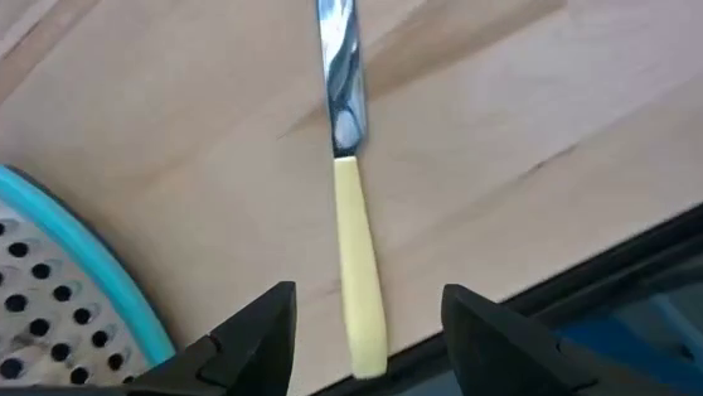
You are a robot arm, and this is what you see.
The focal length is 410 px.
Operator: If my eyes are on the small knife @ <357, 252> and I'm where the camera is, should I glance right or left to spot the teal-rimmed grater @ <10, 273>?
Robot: left
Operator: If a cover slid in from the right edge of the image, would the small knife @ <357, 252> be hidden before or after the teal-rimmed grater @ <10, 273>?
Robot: before
